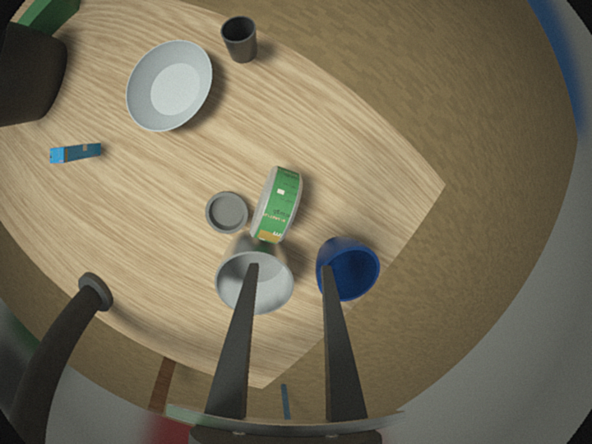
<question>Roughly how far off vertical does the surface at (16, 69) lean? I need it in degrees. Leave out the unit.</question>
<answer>1</answer>
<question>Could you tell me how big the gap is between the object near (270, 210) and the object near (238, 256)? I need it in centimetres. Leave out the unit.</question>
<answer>0.5</answer>
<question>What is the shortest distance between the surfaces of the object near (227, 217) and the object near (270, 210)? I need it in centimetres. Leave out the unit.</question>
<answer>0.7</answer>
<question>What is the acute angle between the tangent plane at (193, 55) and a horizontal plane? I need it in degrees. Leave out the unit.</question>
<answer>52</answer>
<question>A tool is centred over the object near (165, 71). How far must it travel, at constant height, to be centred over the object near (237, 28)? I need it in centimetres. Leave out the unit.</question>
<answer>10.0</answer>
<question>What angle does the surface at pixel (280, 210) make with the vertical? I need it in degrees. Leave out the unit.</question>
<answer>81</answer>
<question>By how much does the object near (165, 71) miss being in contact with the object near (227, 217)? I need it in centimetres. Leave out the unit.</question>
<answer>9.6</answer>
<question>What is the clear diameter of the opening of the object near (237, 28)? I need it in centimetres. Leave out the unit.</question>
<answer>3.3</answer>
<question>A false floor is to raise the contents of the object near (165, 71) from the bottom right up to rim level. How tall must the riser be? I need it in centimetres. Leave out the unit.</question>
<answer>2.9</answer>
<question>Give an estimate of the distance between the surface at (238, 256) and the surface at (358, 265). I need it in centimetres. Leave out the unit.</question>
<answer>18.0</answer>
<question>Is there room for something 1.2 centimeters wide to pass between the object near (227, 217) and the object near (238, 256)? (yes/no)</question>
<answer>no</answer>
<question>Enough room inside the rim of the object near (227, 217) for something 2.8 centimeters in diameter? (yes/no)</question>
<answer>yes</answer>
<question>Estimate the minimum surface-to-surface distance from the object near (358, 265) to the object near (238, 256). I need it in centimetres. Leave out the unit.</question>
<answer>3.1</answer>
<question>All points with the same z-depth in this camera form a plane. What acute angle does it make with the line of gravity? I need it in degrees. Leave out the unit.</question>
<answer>68</answer>
